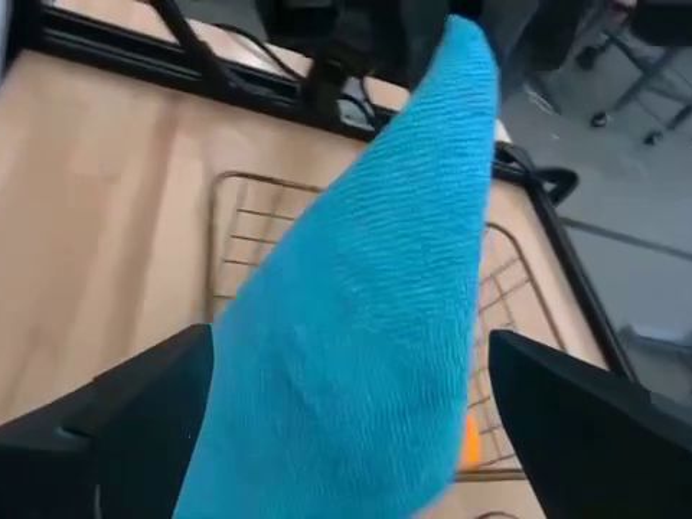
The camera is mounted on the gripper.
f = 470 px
camera to the point at 587,178 distance pls
Give it in m. Digits only. 2.840
What is the distance between the camera and the point at 143,175? Give it in m. Digits only. 0.464
how far apart the point at 562,185 and the point at 665,241
Give it in m. Digits only. 2.425
Find the real distance, not the image one, between the point at 587,178 and the point at 596,395. Give it in m. Digits only. 3.121
Next: the point at 28,35 or the point at 562,185, which is closer to the camera? point at 28,35
Identify the one closer to the camera: the point at 665,241 or the point at 480,87. point at 480,87
